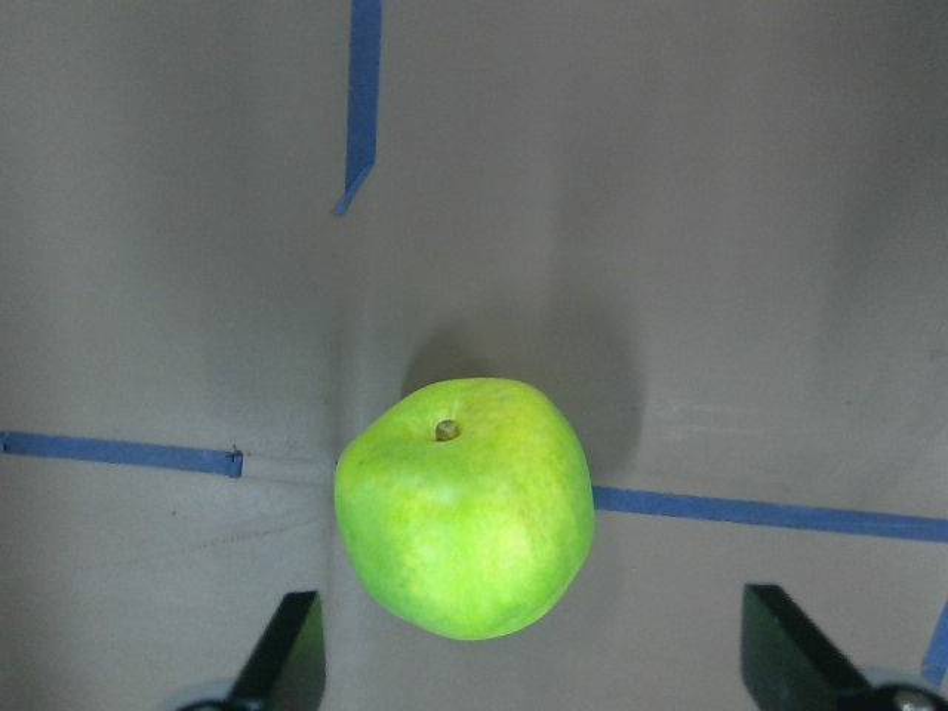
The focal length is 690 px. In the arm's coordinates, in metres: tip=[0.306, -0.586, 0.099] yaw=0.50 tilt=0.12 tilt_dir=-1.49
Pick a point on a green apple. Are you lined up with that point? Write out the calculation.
Green apple: pixel (465, 517)
Where the gripper would land: (524, 517)
Gap right in the picture ~ -0.018 m
Gap up in the picture ~ 0.001 m
Picture right, in the arm's axes = (cos(yaw), sin(yaw)) = (cos(0.50), sin(0.50)) = (0.878, 0.479)
Picture up, in the arm's axes = (-sin(yaw), cos(yaw)) = (-0.479, 0.878)
Move = gap right * picture right + gap up * picture up = -0.018 * (0.878, 0.479) + 0.001 * (-0.479, 0.878) = (-0.016, -0.008) m
Goal = tip + move = (0.306, -0.586) + (-0.016, -0.008) = (0.290, -0.594) m
Distance to move = sqrt((-0.016)**2 + (-0.008)**2) = 0.018 m
Lined up (within 0.02 m)? 0.018 < 0.02, so yes
